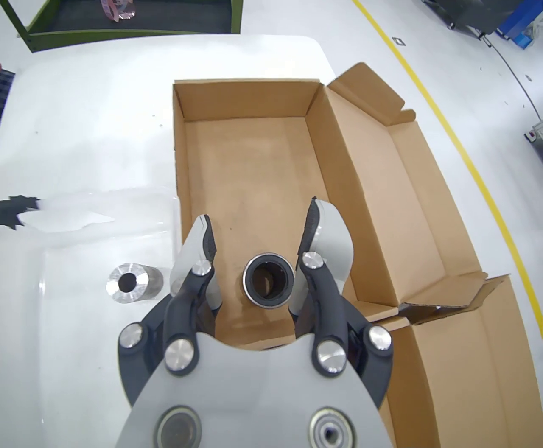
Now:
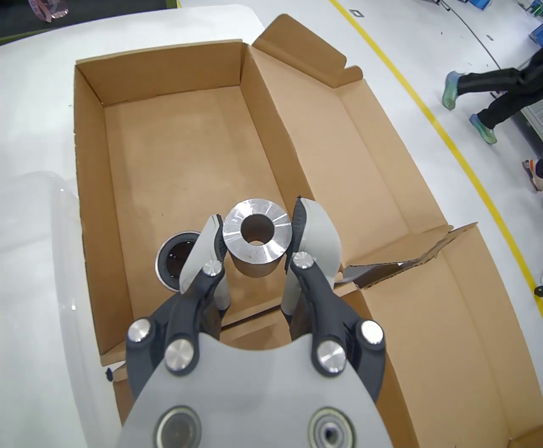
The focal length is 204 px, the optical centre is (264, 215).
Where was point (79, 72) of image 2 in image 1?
[175, 91]
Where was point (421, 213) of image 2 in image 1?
[459, 257]
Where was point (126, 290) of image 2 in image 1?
hidden
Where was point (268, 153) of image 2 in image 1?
[327, 184]
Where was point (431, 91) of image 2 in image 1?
[466, 128]
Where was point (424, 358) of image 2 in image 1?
[454, 393]
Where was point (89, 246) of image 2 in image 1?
hidden
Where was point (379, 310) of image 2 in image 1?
[424, 346]
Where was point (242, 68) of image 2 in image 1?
[311, 103]
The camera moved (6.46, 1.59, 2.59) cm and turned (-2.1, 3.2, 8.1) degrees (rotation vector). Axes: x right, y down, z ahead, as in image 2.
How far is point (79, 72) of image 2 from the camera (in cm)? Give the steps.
In image 1: (175, 91)
Lens distortion: too large to triangulate
Depth ≈ 22.0 cm
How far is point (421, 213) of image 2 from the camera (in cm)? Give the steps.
In image 1: (459, 257)
Lens distortion: too large to triangulate
Depth ≈ 31.2 cm
